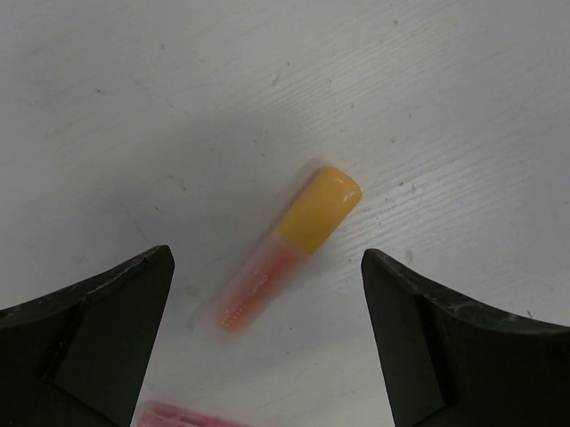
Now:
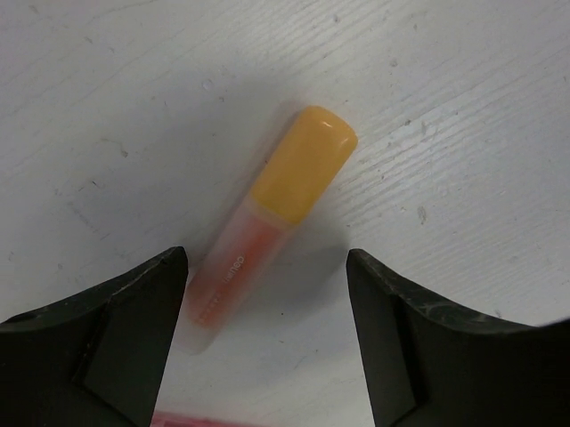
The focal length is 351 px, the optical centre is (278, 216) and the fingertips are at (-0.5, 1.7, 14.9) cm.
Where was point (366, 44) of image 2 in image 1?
[373, 124]
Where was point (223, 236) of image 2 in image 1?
[252, 258]
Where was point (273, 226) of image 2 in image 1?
[292, 254]
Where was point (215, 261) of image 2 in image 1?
[243, 278]
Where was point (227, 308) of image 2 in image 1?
[249, 317]
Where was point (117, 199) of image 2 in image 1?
[172, 222]
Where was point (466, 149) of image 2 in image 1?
[445, 208]
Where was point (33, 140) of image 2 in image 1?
[117, 172]
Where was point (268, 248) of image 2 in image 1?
[287, 271]
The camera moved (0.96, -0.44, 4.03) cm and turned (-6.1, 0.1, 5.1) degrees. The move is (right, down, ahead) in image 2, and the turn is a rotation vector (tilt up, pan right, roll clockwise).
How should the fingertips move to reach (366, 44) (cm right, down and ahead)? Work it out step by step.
In image 1: (373, 124)
Lens distortion: small
Without the rotation = (373, 124) rotated by (6.1, -0.1, -5.1) degrees = (365, 74)
Disparity in y = 74 - 44 = 30 px
Pixels from centre = 74 - 216 = -142 px
Depth = (focal length × move down - pixels from centre × move ahead) / disparity = (351 × (-0.44) - (-142) × 4.03) / 30 = (-154.44 - (-572.26)) / 30 = 417.82 / 30 = 13.9 cm
Right of the camera = (x - centre x) × depth / focal length = (366 - 278) × 13.9 / 351 = 3.5 cm
Down from the camera = (y - centre y) × depth / focal length = (44 - 216) × 13.9 / 351 = -6.8 cm
From the fingertips = (right, down, depth) - fingertips = (3.5, -6.8, 13.9) - (-0.5, 1.7, 14.9) = (4.0, -8.5, -1.0) cm
Is that point where the fingertips would close? no
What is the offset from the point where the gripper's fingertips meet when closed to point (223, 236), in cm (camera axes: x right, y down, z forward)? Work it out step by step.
In image 1: (252, 258)
Lens distortion: small
Without the rotation = (252, 258) rotated by (6.1, -0.1, -5.1) degrees = (254, 223)
Disparity in x = 254 - 223 = 31 px
Pixels from centre = 254 - 278 = -24 px
Depth = (focal length × move right - pixels from centre × move ahead) / disparity = (351 × 0.96 - (-24) × 4.03) / 31 = (336.96 - (-96.72)) / 31 = 433.68 / 31 = 14.0 cm
Right of the camera = (x - centre x) × depth / focal length = (223 - 278) × 14.0 / 351 = -2.2 cm
Down from the camera = (y - centre y) × depth / focal length = (236 - 216) × 14.0 / 351 = 0.8 cm
From the fingertips = (right, down, depth) - fingertips = (-2.2, 0.8, 14.0) - (-0.5, 1.7, 14.9) = (-1.7, -0.9, -0.9) cm
Is that point where the fingertips would close? maybe
